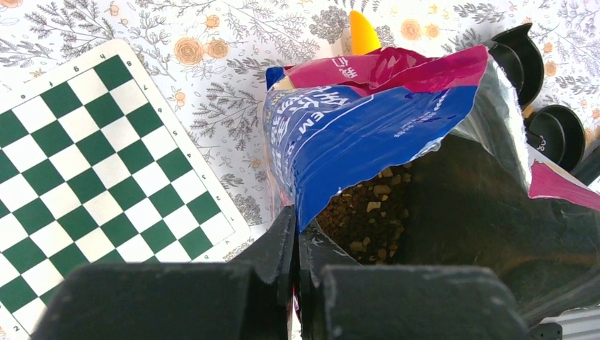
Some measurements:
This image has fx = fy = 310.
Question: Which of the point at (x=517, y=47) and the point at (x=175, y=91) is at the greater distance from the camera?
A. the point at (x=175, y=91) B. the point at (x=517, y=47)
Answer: B

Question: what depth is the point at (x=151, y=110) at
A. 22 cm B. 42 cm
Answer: B

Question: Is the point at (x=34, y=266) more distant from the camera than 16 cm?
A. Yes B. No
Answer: A

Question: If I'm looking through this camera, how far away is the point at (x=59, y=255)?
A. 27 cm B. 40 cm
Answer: B

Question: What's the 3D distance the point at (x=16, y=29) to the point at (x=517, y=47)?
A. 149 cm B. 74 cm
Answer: B

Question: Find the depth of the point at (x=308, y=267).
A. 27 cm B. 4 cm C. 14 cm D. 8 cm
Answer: D

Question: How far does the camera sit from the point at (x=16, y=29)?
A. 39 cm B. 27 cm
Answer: A

